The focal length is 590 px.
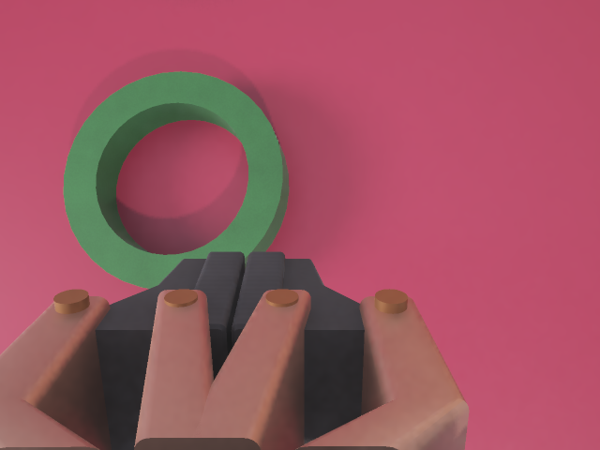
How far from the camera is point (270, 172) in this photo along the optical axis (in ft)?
0.918

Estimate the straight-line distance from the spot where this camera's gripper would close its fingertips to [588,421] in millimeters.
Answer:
228

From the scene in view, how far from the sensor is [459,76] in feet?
0.994

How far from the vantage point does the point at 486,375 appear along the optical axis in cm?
27.6

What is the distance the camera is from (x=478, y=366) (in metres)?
0.277

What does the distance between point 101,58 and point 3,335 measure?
0.157m

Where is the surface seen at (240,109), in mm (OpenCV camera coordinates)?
(-29, -57, 287)

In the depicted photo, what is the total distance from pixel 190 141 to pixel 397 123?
0.360 ft

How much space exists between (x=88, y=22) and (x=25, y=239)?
0.126m

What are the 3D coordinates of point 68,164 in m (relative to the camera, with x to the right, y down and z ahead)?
(-0.114, -0.030, 0.291)

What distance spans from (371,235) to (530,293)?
0.265ft

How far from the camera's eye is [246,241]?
0.275 metres

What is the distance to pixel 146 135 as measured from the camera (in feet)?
1.036

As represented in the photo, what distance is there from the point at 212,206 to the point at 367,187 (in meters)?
0.081

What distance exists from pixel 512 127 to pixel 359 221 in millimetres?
91

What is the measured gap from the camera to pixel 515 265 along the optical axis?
0.929ft

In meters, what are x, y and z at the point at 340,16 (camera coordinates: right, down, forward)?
(0.022, -0.113, 0.316)

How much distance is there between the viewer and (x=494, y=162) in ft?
0.962

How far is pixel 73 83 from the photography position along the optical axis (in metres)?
0.326
